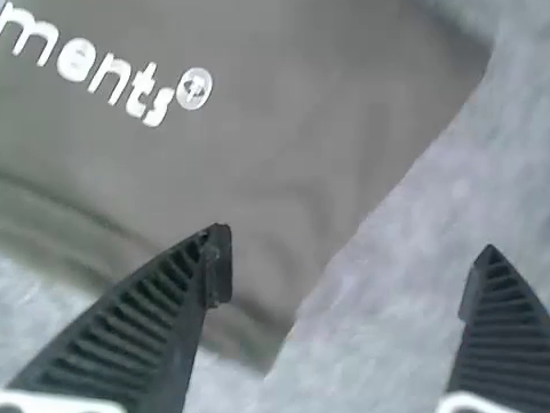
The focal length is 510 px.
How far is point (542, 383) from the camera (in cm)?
8.1
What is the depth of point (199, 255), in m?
0.120
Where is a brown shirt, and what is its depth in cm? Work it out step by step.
Position in the image: (213, 111)
Edge pixels: (6, 1), (370, 210)
Size in pixels = sqrt((370 - 6)^2 + (210 - 1)^2) = 420 px
Physical size: about 16.9 cm
Depth = focal length * physical size / size in pixels = 510 * 16.9 / 420 = 20.5 cm
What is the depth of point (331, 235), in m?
0.227
